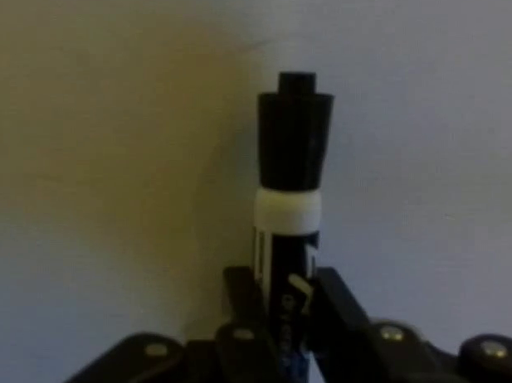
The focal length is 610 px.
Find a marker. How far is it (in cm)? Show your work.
Position in the image: (290, 213)
Endpoints: (254, 227), (317, 233)
Size in the image = sqrt((317 - 254)**2 + (233 - 227)**2) = 63 px
Physical size ~ 1.6 cm
Depth = focal length * physical size / size in the image = 610 * 1.6 / 63 = 15.5 cm
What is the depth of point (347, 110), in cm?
16.6
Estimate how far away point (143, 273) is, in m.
0.178
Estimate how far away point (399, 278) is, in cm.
17.9
